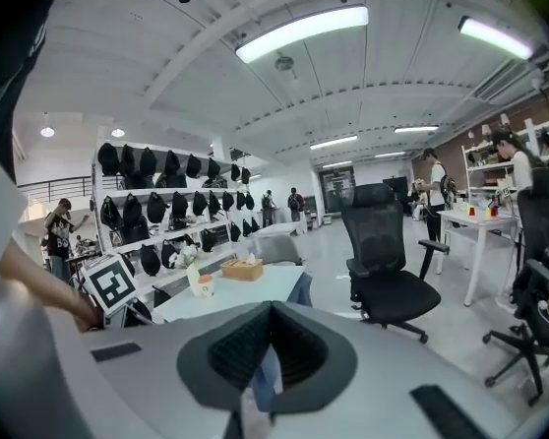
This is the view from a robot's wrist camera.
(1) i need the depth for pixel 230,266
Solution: Roughly 104.8 cm.
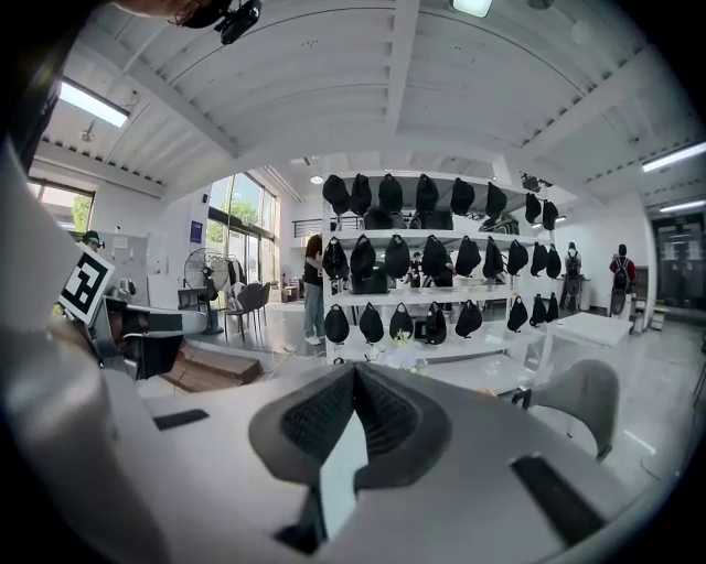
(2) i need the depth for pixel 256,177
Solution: Roughly 492.3 cm.
